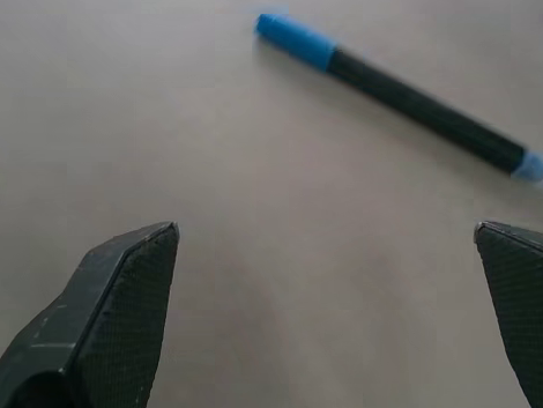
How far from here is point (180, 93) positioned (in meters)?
0.157

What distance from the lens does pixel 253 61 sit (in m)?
0.171

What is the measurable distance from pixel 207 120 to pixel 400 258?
77mm

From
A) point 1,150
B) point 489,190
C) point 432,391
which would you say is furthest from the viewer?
point 489,190

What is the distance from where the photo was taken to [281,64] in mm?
173

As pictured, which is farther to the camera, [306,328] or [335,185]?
[335,185]

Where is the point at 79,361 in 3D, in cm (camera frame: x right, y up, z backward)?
(-2.4, -2.0, -5.7)

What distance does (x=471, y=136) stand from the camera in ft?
0.533

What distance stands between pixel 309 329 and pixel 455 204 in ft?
0.230

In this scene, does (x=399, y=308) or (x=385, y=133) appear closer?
(x=399, y=308)

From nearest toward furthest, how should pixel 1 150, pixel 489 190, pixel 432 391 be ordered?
1. pixel 432 391
2. pixel 1 150
3. pixel 489 190

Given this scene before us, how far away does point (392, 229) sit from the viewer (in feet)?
0.468

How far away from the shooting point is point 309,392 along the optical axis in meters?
0.112

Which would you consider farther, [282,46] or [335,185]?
[282,46]

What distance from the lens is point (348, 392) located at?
0.374ft

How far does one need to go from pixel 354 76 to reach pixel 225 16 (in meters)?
0.056

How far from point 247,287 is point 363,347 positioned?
0.115ft

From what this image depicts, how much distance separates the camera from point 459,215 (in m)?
0.150

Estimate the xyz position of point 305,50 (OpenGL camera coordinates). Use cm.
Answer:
(1.3, 5.9, -17.5)

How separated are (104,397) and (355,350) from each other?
0.075 m

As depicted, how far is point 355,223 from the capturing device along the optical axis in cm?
14.2

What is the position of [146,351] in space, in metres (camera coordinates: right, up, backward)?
(-0.021, -0.025, -0.077)

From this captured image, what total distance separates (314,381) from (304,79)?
109mm
